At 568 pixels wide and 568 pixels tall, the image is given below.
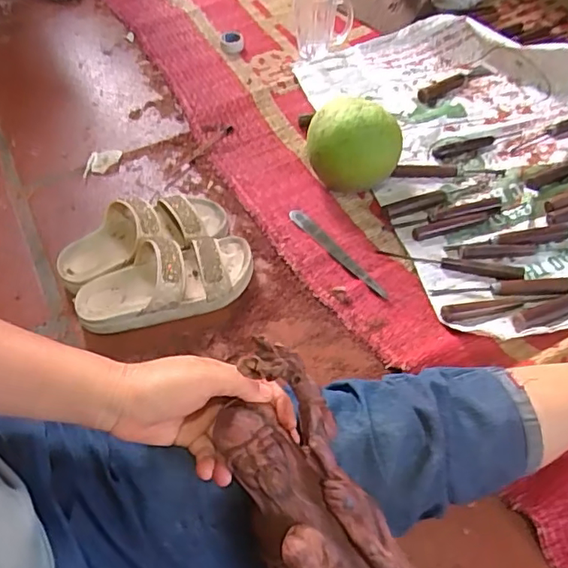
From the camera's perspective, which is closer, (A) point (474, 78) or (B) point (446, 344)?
(B) point (446, 344)

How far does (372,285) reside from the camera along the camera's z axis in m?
0.711

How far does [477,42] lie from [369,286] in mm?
584

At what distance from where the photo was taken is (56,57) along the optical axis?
102.8cm

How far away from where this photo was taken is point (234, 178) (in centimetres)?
83.0

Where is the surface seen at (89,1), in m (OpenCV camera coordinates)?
(-0.421, -0.614, 1.170)

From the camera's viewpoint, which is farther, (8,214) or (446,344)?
(8,214)

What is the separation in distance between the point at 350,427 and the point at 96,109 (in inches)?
29.85

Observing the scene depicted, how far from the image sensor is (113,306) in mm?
666

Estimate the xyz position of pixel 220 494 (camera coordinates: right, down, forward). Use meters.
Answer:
(-0.048, 0.159, 0.406)

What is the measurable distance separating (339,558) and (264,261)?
43.5 cm

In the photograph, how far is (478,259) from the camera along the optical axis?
731mm

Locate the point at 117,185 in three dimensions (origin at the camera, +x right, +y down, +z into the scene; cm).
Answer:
(-26.1, -15.5, 84.5)

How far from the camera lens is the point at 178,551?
38.6cm

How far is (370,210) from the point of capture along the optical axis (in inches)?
31.79

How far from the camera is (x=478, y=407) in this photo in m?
0.497

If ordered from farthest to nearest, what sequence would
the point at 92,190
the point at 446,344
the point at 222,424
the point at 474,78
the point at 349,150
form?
the point at 474,78 > the point at 92,190 > the point at 349,150 > the point at 446,344 > the point at 222,424

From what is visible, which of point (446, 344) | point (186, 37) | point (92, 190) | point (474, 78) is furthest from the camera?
point (186, 37)

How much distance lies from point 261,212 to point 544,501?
1.664 feet

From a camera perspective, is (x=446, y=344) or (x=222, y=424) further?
(x=446, y=344)

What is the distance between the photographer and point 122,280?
68.6cm

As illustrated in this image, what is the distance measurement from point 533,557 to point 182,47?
3.314ft

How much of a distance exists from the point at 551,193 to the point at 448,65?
0.360 metres
